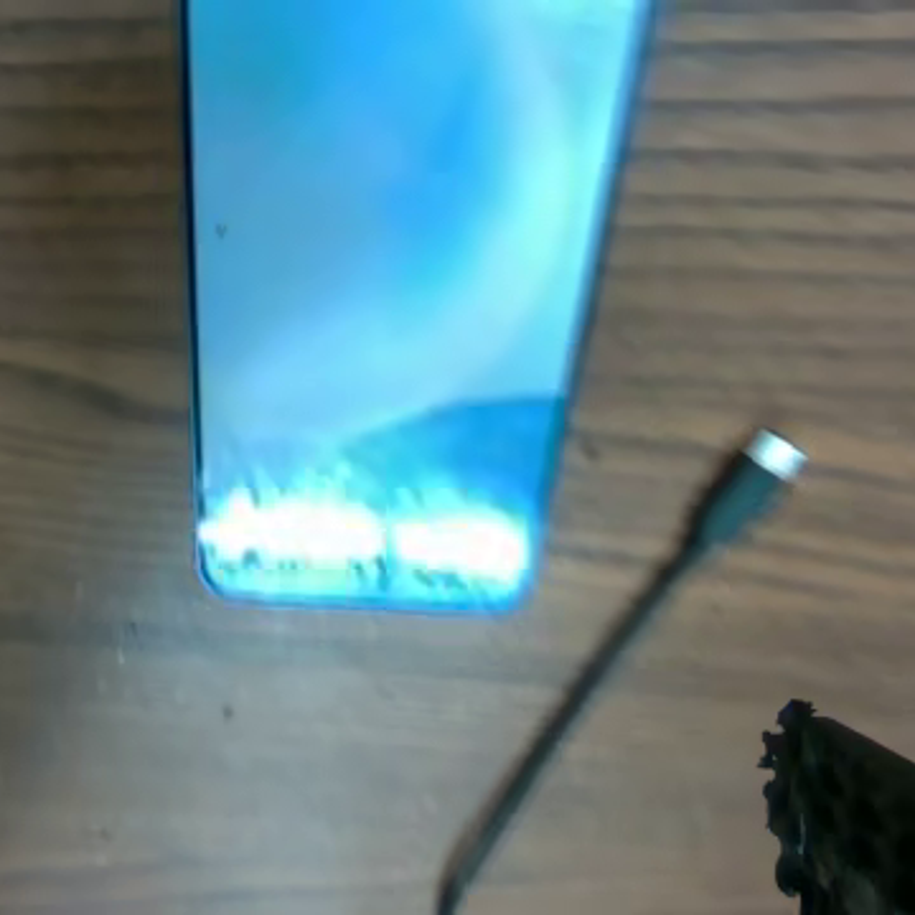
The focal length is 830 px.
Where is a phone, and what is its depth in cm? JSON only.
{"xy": [405, 123], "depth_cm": 13.8}
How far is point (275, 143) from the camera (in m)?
0.139
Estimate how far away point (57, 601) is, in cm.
20.0
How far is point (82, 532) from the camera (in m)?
0.190
